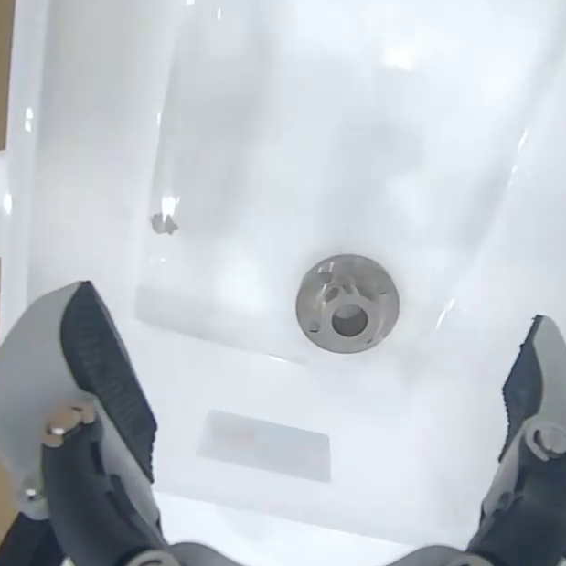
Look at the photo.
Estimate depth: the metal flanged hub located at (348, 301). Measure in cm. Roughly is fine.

about 22 cm

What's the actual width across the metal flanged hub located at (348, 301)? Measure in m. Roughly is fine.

about 0.06 m

